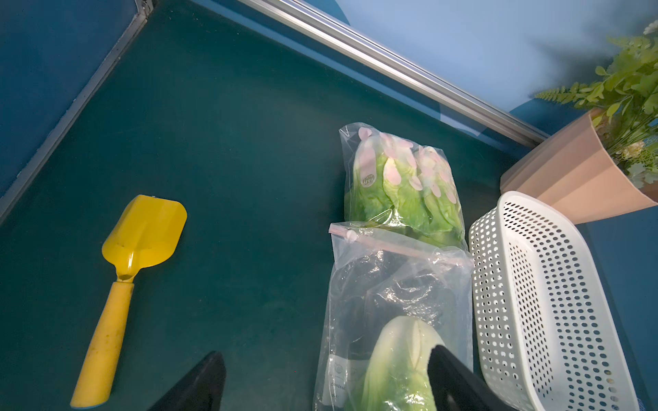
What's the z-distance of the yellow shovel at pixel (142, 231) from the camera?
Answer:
23.7 cm.
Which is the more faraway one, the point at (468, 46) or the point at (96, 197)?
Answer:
The point at (468, 46).
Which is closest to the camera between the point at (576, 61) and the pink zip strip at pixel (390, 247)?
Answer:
The pink zip strip at pixel (390, 247).
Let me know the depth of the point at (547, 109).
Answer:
50.2 cm.
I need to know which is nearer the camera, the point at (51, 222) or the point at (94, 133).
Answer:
The point at (51, 222).
